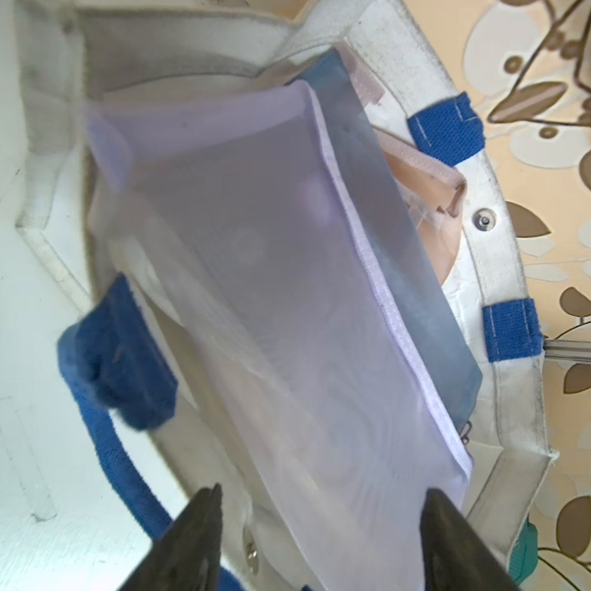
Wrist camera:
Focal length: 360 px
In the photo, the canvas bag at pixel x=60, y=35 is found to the left of the gripper.
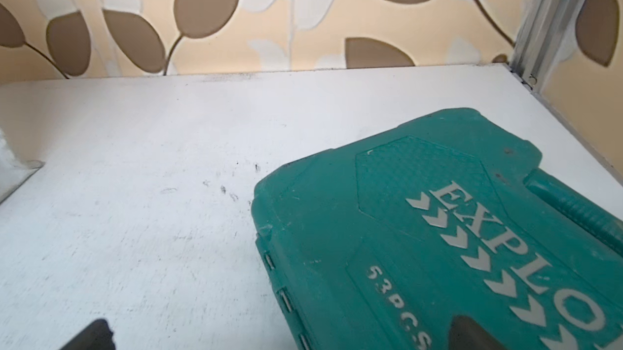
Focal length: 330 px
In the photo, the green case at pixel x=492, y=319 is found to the right of the gripper.
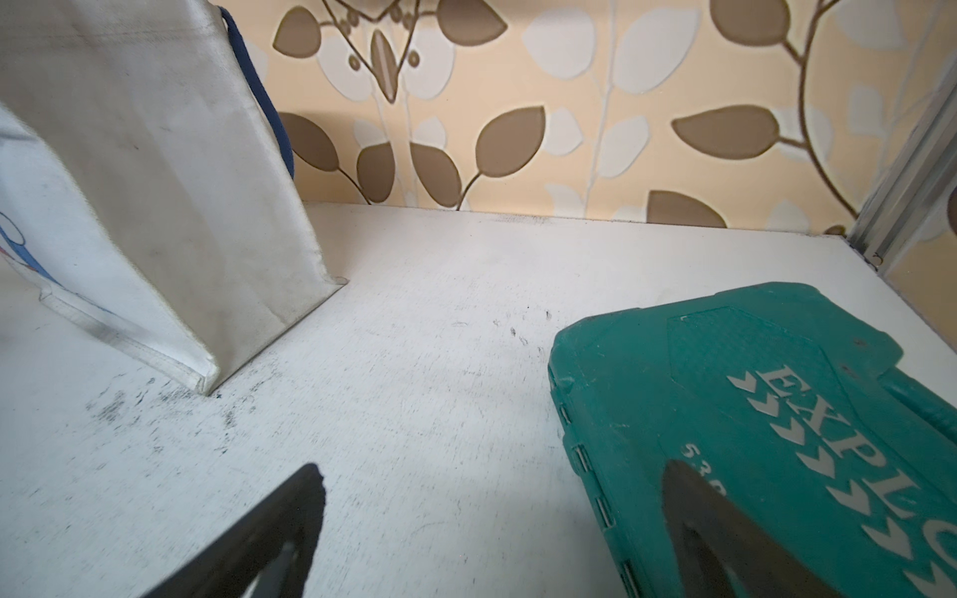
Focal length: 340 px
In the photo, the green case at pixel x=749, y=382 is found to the right of the gripper.
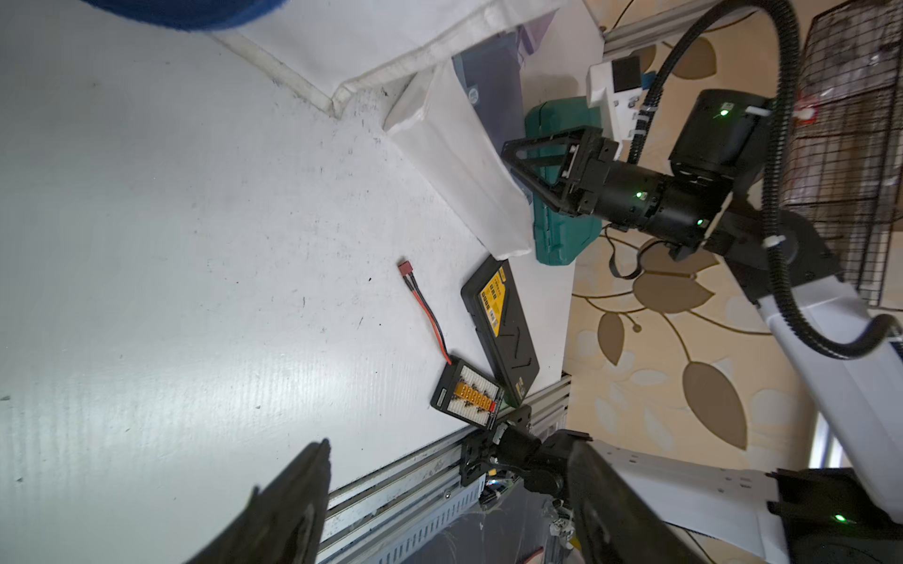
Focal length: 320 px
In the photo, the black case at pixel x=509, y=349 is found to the right of the gripper.
